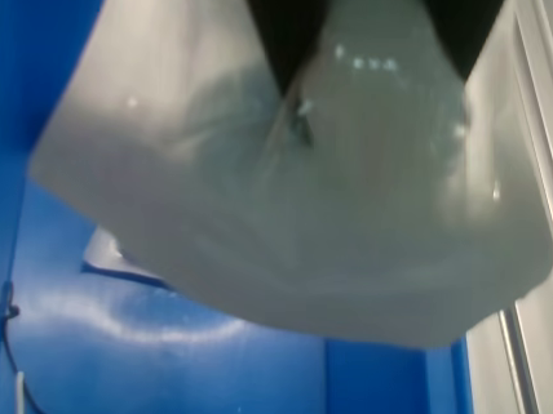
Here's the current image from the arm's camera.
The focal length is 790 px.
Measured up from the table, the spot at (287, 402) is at 0.0 centimeters.
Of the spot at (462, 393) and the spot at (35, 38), the spot at (462, 393) is higher.
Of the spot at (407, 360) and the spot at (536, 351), the spot at (536, 351) is lower.
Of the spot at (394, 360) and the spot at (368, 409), the spot at (394, 360) is higher.
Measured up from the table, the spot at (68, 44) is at 6.3 centimeters.
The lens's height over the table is 33.5 centimeters.
